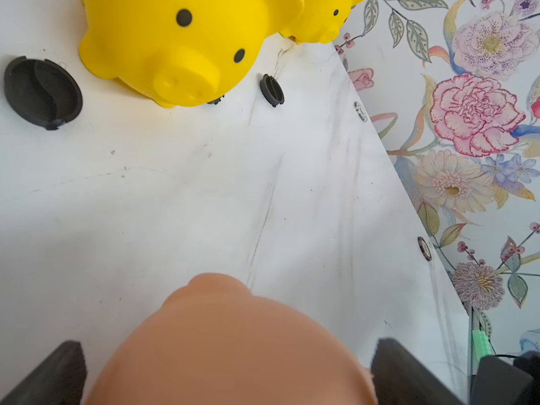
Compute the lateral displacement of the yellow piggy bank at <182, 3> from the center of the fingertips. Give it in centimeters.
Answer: I'd say 2.1 cm left.
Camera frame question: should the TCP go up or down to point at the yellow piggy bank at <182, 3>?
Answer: The answer is up.
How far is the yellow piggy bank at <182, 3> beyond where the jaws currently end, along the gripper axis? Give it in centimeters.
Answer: Approx. 10.4 cm.
